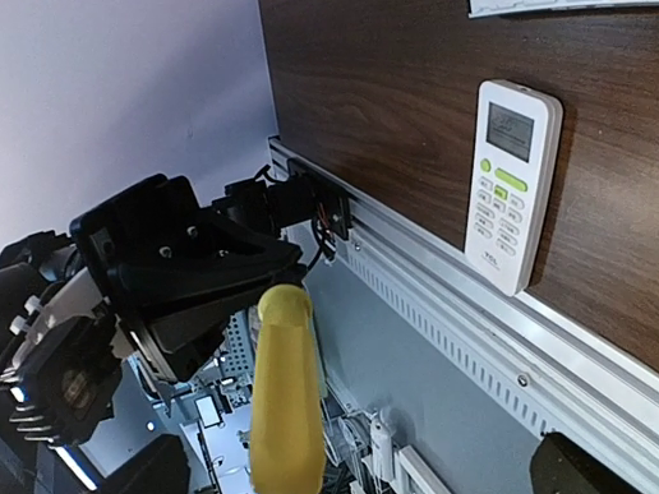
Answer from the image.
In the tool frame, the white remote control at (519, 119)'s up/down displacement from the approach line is 5.5 centimeters up.
